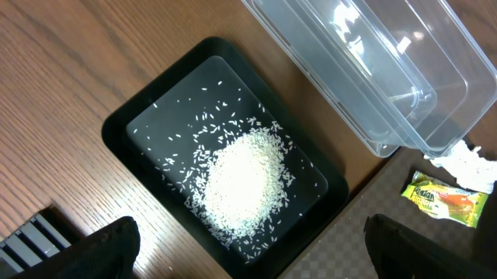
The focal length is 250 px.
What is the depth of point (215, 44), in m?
0.33
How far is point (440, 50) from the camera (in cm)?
31.7
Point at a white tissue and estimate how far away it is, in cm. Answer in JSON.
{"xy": [474, 170], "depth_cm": 38.1}
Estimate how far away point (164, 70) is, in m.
0.33
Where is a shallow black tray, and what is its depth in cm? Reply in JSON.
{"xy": [158, 112], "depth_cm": 32.5}
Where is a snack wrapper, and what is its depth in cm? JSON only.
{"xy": [447, 202], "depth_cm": 37.8}
